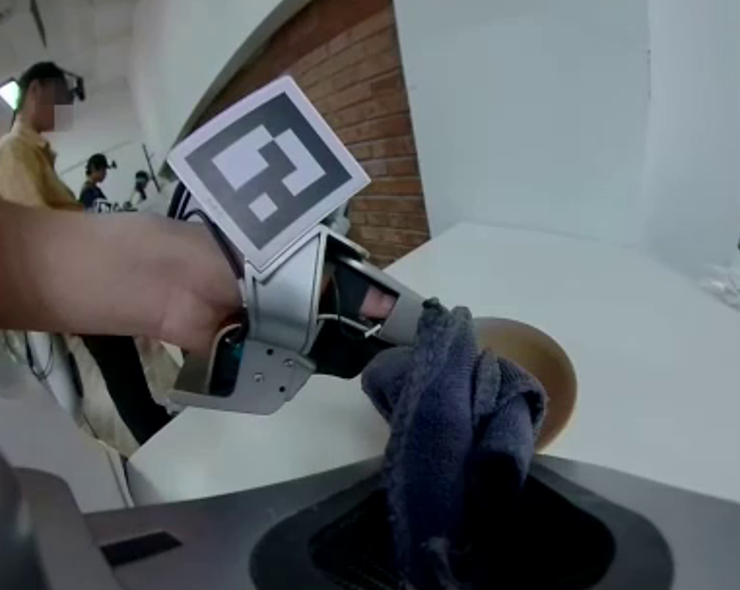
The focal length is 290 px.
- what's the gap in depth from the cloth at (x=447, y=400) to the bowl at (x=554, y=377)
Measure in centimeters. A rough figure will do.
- 8 cm
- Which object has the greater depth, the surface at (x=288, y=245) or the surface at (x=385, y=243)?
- The surface at (x=385, y=243)
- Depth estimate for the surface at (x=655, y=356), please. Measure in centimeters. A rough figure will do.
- 17 cm
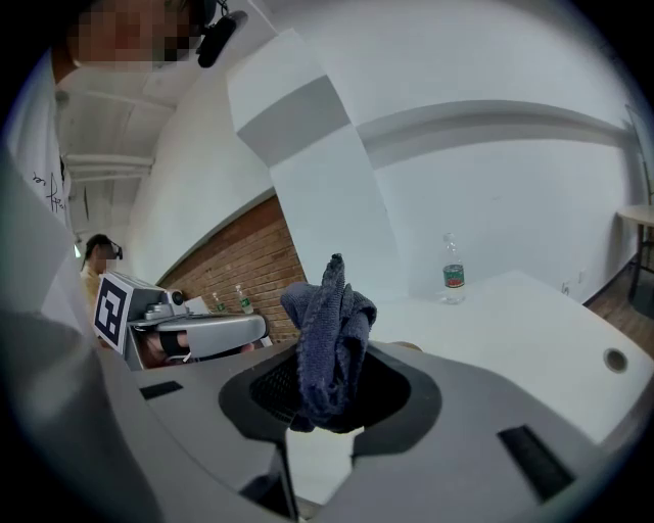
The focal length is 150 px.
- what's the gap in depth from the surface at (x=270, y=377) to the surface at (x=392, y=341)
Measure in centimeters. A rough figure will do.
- 33 cm
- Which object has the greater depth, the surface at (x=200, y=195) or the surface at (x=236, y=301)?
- The surface at (x=236, y=301)
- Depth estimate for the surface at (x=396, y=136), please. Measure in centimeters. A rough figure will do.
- 63 cm
